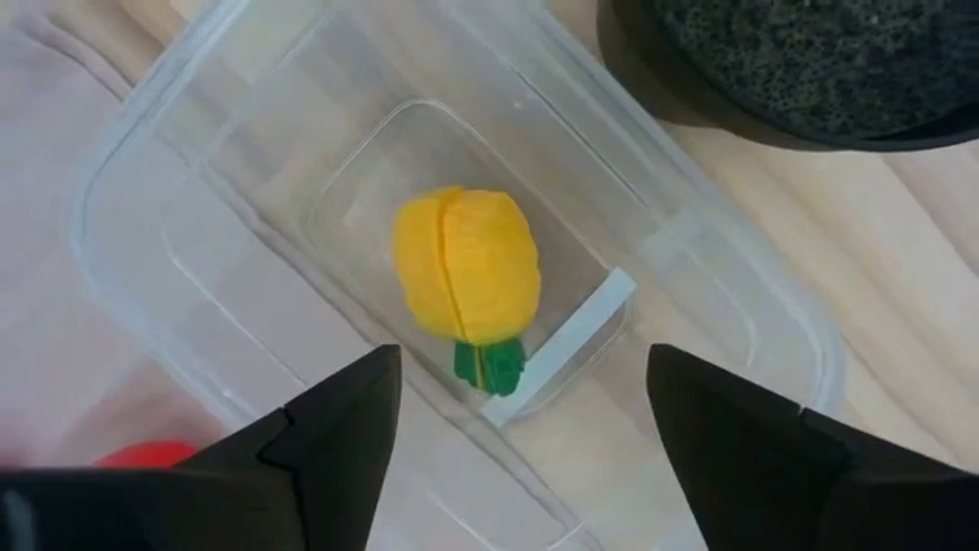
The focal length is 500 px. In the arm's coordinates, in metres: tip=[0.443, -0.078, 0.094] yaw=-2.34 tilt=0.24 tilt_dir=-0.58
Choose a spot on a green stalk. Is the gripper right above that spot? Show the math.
Green stalk: at (490, 366)
Where the gripper would land: (525, 313)
Gap right in the image ≈ -0.012 m
Gap up in the image ≈ -0.022 m
Image right, in the arm's axes = (cos(yaw), sin(yaw)) = (cos(-2.34), sin(-2.34)) = (-0.696, -0.718)
Image up, in the arm's axes = (-sin(yaw), cos(yaw)) = (0.718, -0.696)
Move = gap right × image right + gap up × image up = -0.012 × (-0.696, -0.718) + (-0.022) × (0.718, -0.696) = (-0.007, 0.024) m
Target = tip + move = (0.443, -0.078) + (-0.007, 0.024) = (0.436, -0.054) m
Distance to move = √((-0.007)² + 0.024²) = 0.025 m
Lined up (within 0.02 m)? 0.025 ≥ 0.02, so no
